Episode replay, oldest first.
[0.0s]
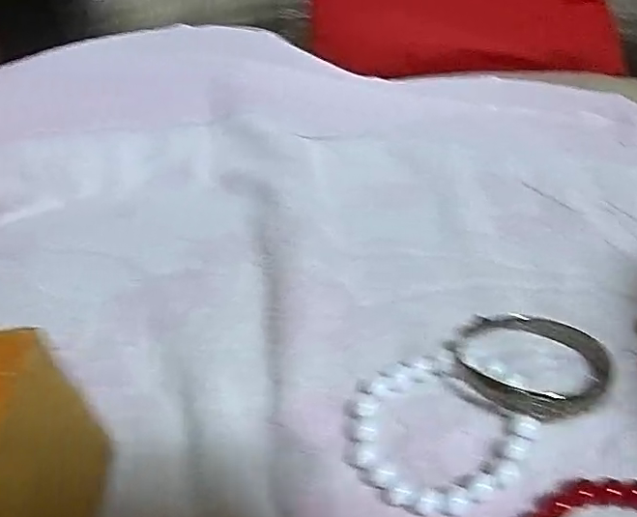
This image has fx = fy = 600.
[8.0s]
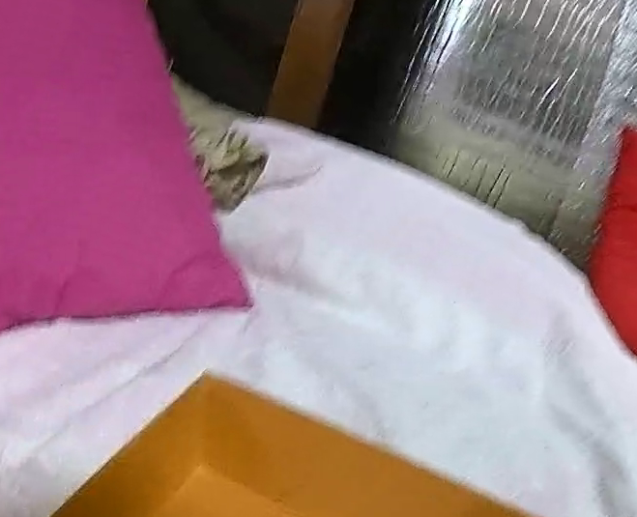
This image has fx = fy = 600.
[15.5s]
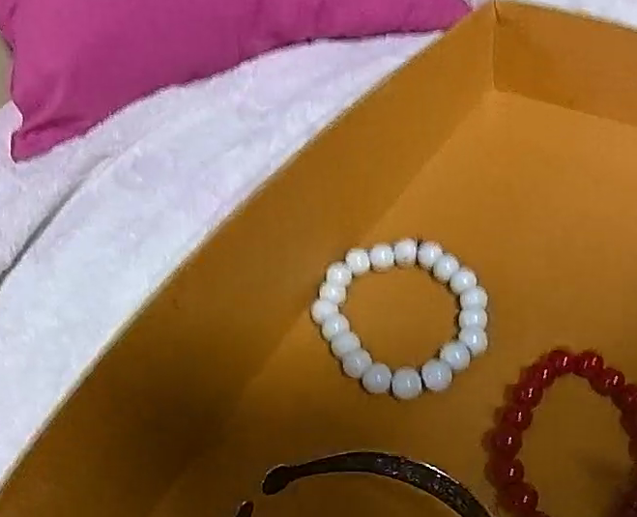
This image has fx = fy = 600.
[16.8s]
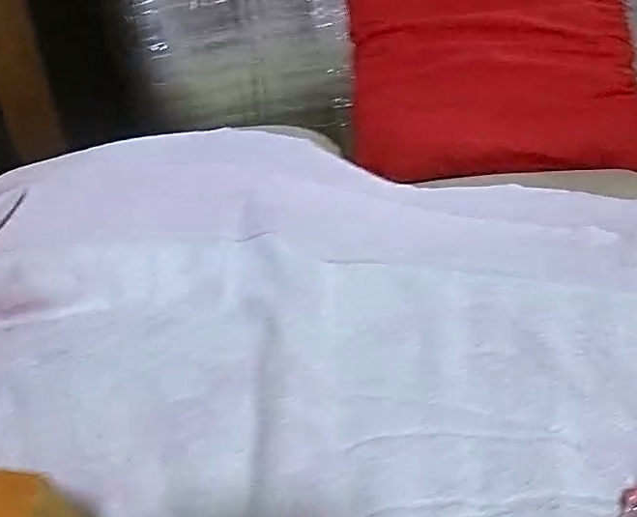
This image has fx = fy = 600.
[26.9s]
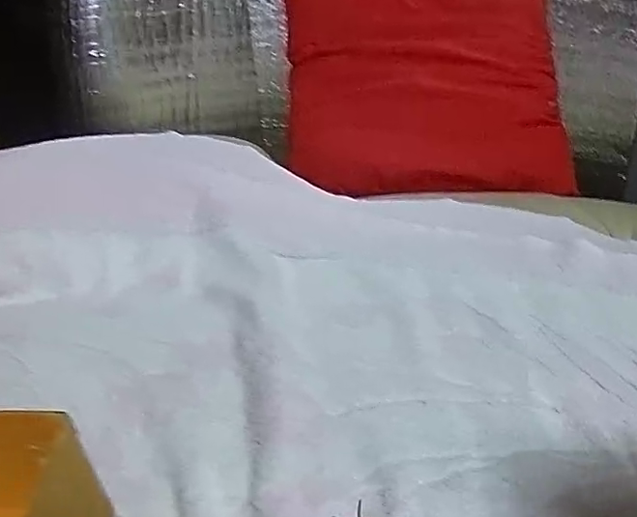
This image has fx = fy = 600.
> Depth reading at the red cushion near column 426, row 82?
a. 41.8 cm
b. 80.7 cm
b
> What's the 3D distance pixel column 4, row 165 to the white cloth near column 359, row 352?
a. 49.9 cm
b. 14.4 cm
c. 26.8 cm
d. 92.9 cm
a
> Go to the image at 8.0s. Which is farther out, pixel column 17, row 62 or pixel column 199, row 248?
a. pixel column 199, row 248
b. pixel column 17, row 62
a
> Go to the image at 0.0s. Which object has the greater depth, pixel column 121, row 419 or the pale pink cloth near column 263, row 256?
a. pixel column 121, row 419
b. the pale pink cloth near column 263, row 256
b
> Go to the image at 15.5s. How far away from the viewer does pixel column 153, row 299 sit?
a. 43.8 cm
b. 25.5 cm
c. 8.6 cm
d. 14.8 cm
d
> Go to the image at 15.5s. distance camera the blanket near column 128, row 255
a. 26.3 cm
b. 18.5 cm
a
